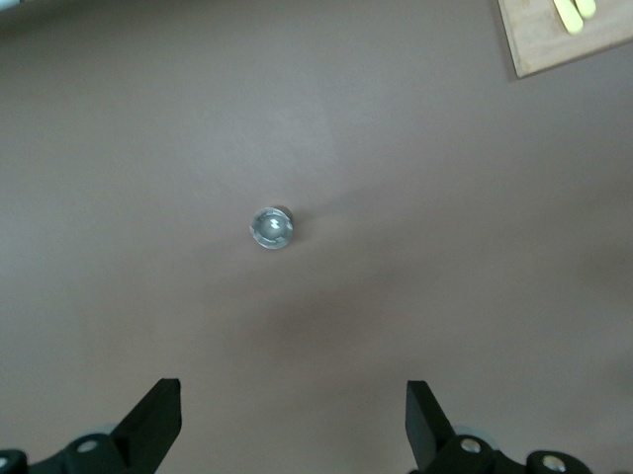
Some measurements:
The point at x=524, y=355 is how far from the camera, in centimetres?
About 62.7 centimetres.
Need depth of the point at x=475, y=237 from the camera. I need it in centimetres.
I'd estimate 58.9 centimetres.
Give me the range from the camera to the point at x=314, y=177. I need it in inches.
22.3 inches or so.
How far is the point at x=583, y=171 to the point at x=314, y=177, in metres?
~0.408 metres
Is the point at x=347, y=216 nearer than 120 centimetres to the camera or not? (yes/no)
yes
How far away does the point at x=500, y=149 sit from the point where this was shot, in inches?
22.3 inches.
